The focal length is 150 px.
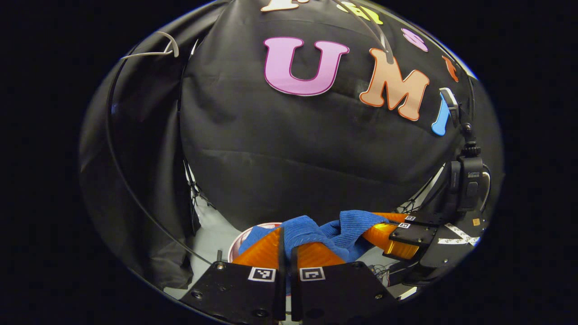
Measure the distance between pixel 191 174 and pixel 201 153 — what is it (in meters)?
0.182

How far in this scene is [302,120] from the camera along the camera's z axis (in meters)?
0.495

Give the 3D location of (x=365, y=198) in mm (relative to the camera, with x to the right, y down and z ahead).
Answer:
(367, 179, 615)

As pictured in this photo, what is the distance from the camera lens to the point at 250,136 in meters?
0.524

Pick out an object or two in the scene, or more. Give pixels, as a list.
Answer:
- hamper [240, 243]

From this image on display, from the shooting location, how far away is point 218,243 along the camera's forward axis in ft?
2.694

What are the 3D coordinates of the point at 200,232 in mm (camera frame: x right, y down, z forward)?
(-671, 571, 831)

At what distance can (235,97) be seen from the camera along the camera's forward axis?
0.456 metres

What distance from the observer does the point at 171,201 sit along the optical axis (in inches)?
20.10

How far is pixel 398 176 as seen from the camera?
0.543m

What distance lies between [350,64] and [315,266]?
58.1 centimetres

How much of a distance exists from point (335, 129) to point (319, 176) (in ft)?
0.763

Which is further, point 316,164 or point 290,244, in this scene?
point 316,164

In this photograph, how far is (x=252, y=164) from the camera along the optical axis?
572 millimetres

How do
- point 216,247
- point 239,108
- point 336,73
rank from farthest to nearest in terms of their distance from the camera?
point 216,247 > point 239,108 > point 336,73

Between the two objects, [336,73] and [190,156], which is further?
[190,156]

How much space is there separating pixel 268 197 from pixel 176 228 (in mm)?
594

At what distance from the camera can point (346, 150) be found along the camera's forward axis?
1.763 feet
